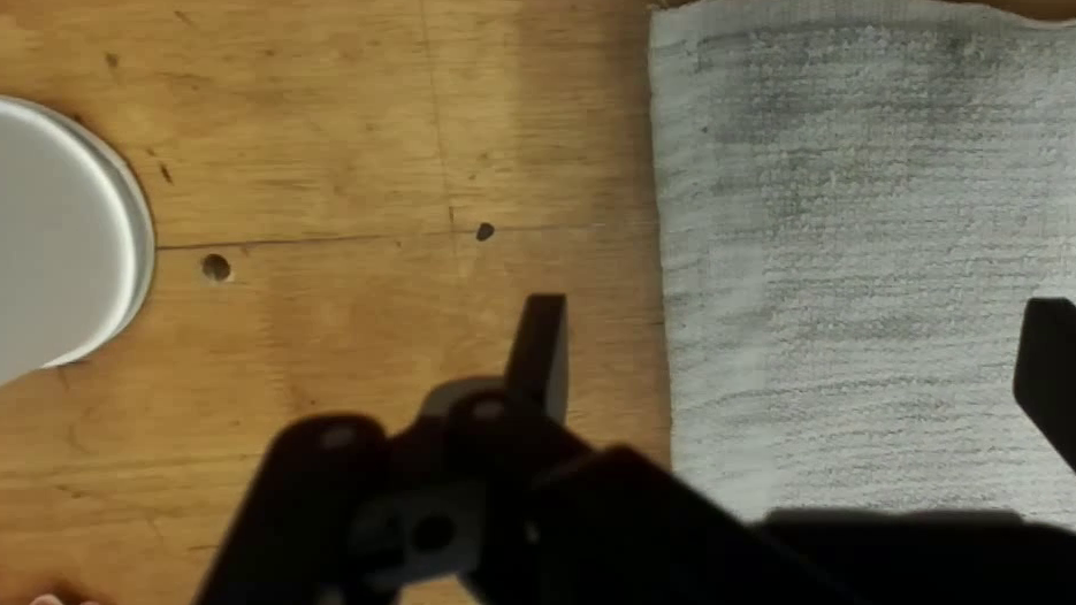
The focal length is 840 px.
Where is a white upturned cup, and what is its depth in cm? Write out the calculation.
Pixel: (10, 239)
Endpoints: (25, 100), (25, 374)
Span in the image = 374 − 100 = 274 px
Physical span ≈ 8.1 cm
Distance from the camera = focal length × physical span / span in the image = 840 × 8.1 / 274 = 24.8 cm
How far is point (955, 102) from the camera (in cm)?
25.1
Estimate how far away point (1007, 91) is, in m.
0.248
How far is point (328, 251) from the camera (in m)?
0.272
